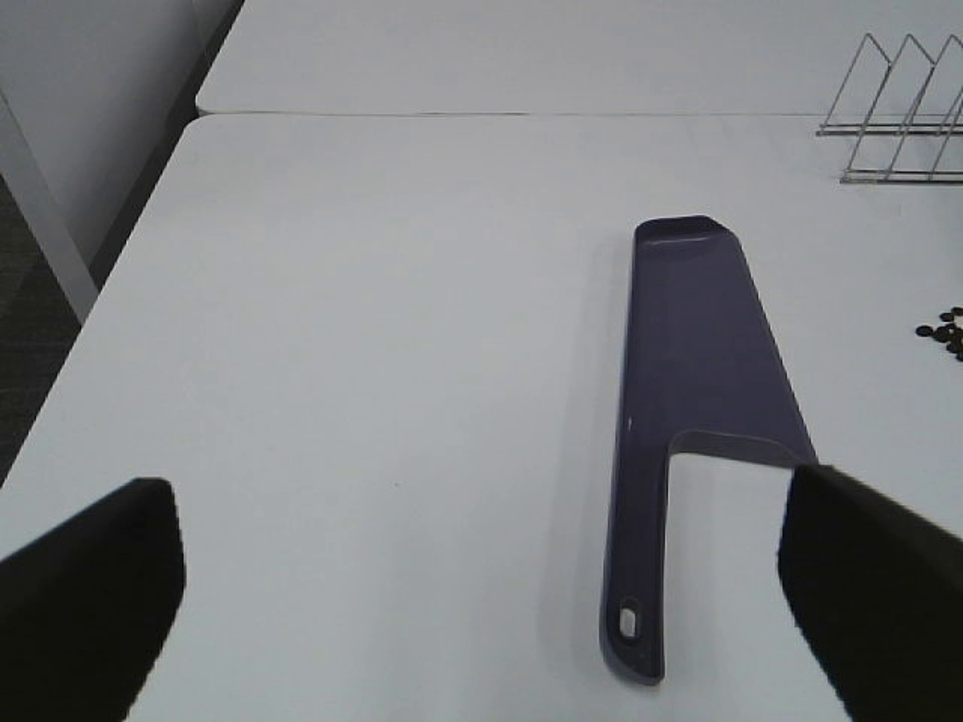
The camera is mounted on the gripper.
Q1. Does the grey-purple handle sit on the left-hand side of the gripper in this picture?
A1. No.

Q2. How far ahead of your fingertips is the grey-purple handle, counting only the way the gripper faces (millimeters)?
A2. ~325 millimetres.

